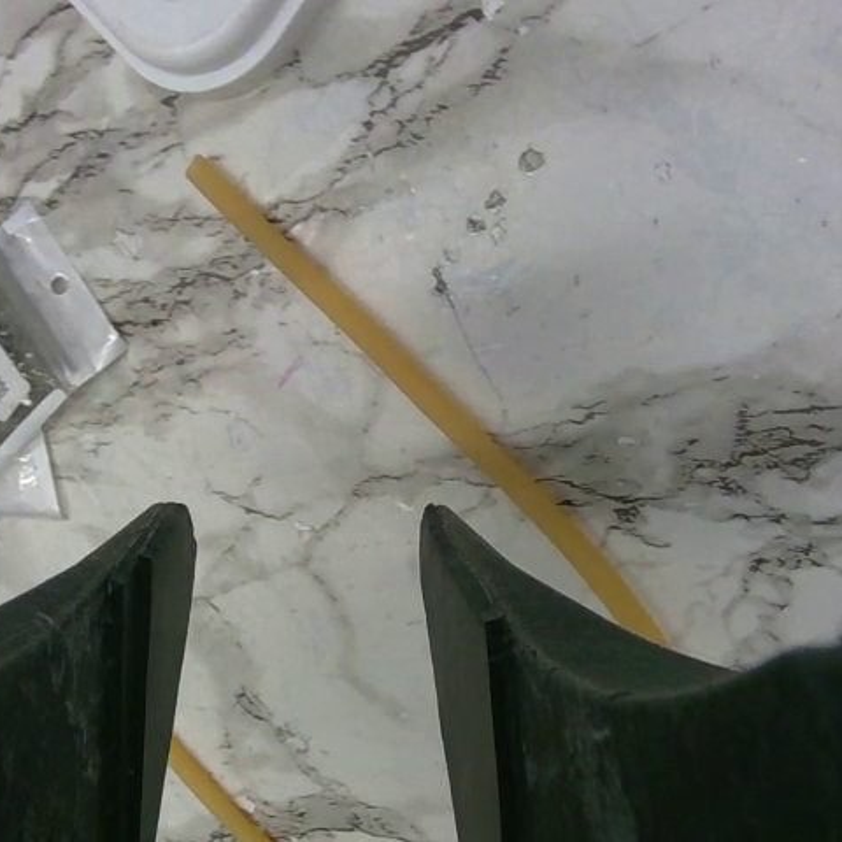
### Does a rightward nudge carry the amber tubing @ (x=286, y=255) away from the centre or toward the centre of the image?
Toward the centre.

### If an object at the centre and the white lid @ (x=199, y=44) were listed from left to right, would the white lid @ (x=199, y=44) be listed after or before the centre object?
Before.

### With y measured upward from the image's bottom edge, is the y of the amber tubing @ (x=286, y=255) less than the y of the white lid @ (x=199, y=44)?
Yes.

